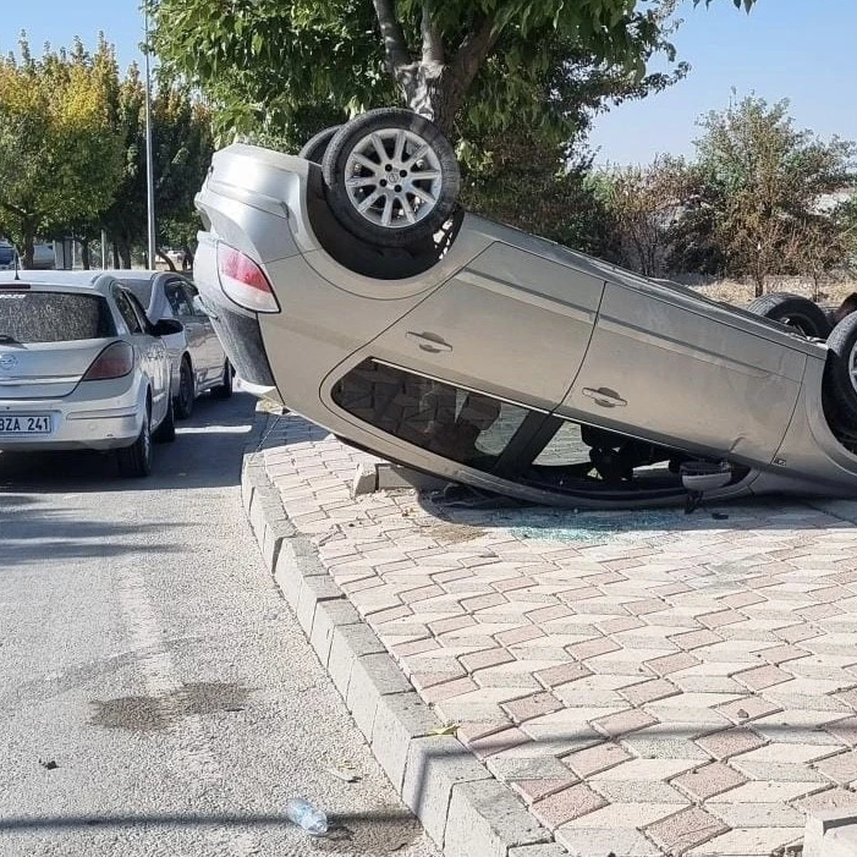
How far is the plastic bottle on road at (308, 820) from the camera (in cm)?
439.5
